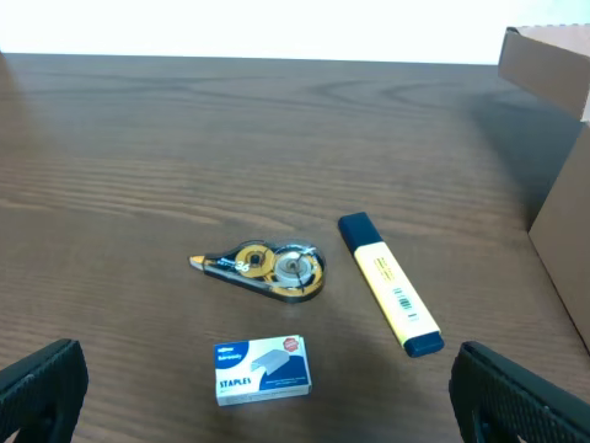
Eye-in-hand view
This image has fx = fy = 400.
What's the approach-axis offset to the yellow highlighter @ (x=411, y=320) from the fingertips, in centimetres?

12.1 centimetres

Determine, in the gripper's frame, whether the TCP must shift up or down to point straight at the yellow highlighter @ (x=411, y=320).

down

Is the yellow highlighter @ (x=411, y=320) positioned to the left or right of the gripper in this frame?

right

